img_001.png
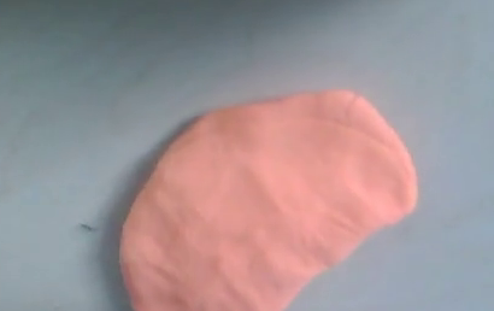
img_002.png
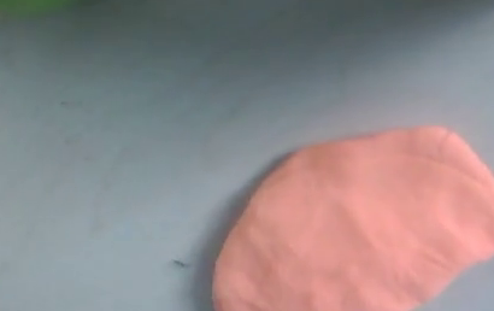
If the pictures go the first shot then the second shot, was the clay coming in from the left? yes
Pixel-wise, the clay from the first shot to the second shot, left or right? right
